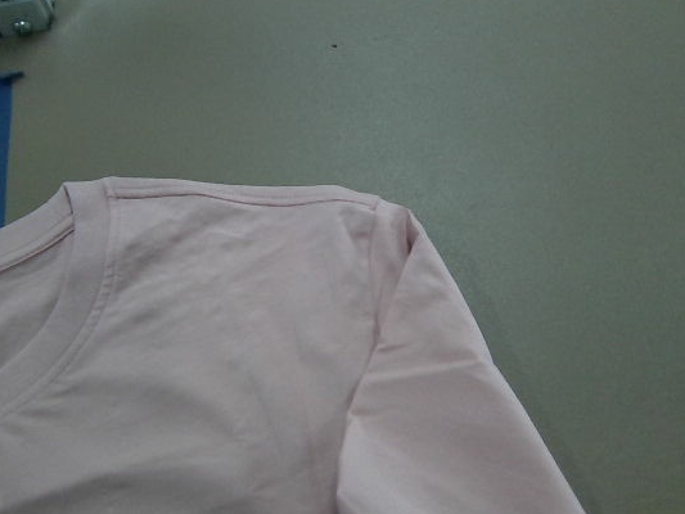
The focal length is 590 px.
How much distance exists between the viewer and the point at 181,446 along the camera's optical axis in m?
0.23

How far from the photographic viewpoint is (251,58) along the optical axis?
0.33 meters

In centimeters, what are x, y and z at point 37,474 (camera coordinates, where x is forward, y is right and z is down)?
(22.5, -11.7, 8.4)

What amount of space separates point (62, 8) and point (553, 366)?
0.34 metres

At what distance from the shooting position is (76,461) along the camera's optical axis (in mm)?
228

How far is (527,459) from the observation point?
0.21 m

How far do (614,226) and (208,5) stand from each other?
10.24 inches

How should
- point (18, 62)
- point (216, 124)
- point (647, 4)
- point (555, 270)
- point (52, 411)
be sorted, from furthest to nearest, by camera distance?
1. point (647, 4)
2. point (18, 62)
3. point (216, 124)
4. point (555, 270)
5. point (52, 411)

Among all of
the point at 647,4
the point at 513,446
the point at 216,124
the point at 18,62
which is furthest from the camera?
the point at 647,4

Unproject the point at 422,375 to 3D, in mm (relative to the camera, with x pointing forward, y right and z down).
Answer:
(240, 32, 48)

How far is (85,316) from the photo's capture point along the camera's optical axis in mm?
257

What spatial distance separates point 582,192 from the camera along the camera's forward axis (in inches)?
11.44

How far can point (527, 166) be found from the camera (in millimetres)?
298

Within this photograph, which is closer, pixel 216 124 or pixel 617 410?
pixel 617 410

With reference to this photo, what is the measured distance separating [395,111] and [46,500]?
9.42 inches

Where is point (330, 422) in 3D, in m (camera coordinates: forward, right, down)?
(0.236, -0.005, 0.065)

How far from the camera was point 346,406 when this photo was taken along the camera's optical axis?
0.24 m

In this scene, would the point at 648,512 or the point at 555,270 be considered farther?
the point at 555,270

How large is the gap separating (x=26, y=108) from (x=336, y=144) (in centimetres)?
17.1

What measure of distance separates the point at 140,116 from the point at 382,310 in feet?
0.55

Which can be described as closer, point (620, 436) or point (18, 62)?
point (620, 436)

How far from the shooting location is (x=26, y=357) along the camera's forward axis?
0.814ft

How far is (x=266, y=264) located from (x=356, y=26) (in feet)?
0.54
